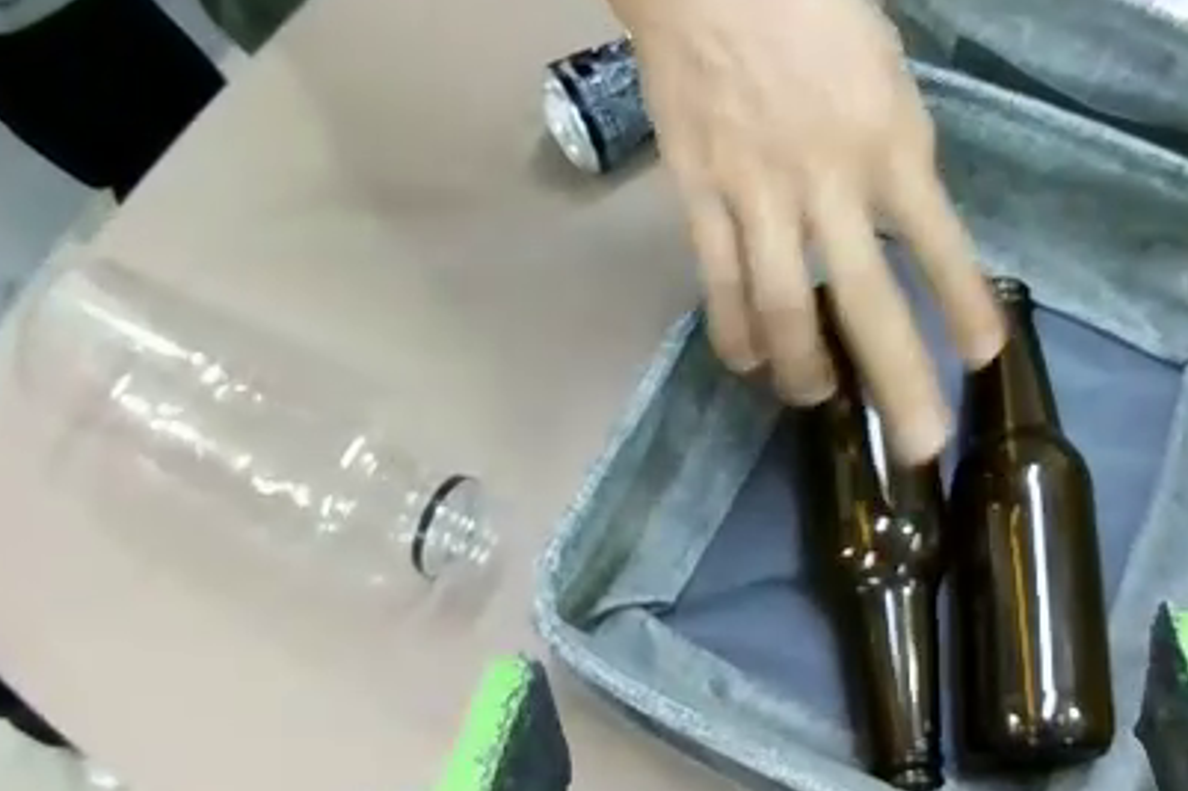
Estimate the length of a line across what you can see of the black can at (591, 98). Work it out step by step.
Physical span ≈ 6.1 cm
Edges: (580, 51), (610, 175)
Span in pixels = √((610 - 580)² + (175 - 51)²) = 128 px
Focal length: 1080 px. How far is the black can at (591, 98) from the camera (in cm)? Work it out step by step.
Distance from the camera = focal length · physical span / span in pixels = 1080 · 6.1 / 128 = 51.5 cm
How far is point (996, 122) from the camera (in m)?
0.431
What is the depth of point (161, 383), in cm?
41.6
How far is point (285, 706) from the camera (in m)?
0.407
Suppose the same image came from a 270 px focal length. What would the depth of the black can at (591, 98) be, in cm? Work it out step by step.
Distance from the camera = focal length · physical span / span in pixels = 270 · 6.1 / 128 = 12.9 cm
